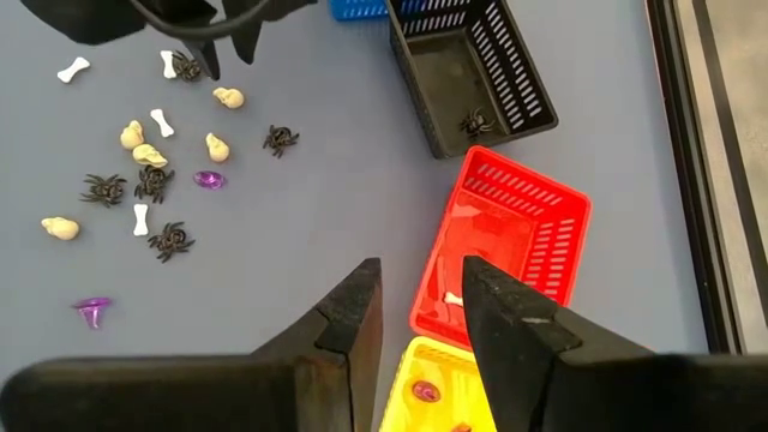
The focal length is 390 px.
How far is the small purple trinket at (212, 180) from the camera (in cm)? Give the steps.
Real size: about 2.5 cm
Edges: (195, 180), (226, 180)
Size in the image = 226 - 195 = 31 px
Distance = focal length * real size / size in the image = 390 * 2.5 / 31 = 31.5 cm
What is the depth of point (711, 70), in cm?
155.9
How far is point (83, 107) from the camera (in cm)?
31.7
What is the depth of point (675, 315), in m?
0.375
